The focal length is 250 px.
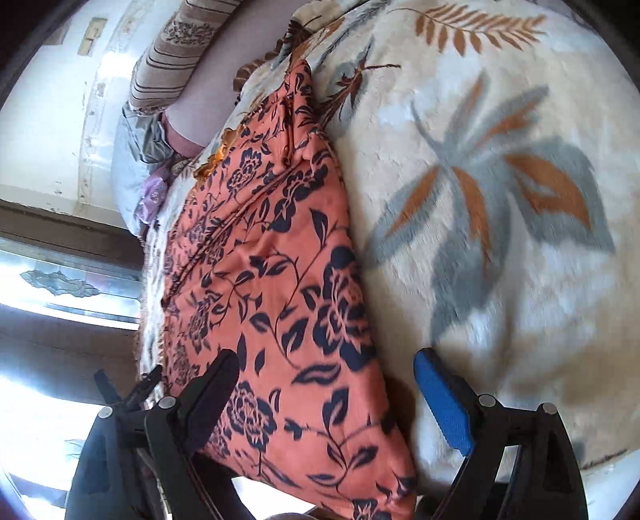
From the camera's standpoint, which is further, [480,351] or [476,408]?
[480,351]

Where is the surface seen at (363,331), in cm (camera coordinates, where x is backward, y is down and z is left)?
(-12.2, 2.5, -1.9)

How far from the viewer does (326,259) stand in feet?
0.50

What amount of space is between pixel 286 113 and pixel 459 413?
0.30 metres

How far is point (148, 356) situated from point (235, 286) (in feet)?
1.94

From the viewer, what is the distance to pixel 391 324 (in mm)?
123

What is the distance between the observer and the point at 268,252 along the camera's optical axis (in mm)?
197

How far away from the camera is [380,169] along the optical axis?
0.15 meters

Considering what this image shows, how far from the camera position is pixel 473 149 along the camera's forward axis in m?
0.10

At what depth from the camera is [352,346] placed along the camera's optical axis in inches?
4.84

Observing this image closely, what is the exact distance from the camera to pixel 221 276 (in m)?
0.24

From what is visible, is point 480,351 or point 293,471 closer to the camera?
point 480,351

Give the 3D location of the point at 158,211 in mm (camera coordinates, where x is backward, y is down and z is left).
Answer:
(-696, -248, 585)

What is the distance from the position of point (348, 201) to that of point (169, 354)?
425mm

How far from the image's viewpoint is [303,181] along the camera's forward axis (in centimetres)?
18.6

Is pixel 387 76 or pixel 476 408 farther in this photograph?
pixel 387 76

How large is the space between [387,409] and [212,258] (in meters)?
0.28

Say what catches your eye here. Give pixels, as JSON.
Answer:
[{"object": "window", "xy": [60, 280]}]
